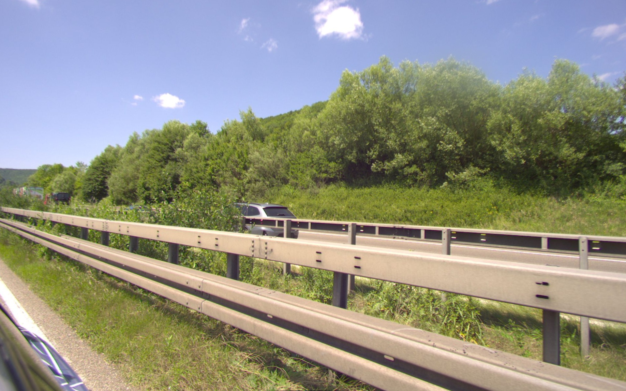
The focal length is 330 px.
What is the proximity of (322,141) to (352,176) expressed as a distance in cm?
544

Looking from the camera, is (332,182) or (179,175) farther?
(179,175)

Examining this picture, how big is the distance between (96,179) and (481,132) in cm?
7612

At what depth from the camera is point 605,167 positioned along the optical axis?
1948 cm

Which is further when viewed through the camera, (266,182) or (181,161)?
(181,161)

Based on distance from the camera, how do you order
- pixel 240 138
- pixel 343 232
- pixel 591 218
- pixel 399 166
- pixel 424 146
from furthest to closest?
pixel 240 138, pixel 399 166, pixel 424 146, pixel 591 218, pixel 343 232

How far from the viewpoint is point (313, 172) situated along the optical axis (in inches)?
1293

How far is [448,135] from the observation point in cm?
2288

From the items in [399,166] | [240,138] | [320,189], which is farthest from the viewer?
[240,138]

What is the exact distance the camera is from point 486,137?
2491 cm

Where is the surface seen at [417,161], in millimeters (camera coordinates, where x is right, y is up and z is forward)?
(9281, 2748, 27547)

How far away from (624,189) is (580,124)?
4833 millimetres

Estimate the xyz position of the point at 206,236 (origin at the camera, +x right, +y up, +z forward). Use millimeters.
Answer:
(-1850, -741, 5920)

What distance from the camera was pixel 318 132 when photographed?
124ft

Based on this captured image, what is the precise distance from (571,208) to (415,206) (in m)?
9.00

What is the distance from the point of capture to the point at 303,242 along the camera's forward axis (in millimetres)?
8661

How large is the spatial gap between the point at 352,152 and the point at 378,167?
11.3 feet

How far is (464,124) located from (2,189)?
28.5 meters

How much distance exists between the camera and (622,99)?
1876 centimetres

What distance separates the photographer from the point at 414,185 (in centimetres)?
2646

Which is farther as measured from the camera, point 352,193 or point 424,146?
point 352,193

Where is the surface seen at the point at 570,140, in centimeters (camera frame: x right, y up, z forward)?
(1715, 343, 2127)

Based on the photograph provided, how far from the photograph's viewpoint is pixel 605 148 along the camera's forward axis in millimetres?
19934
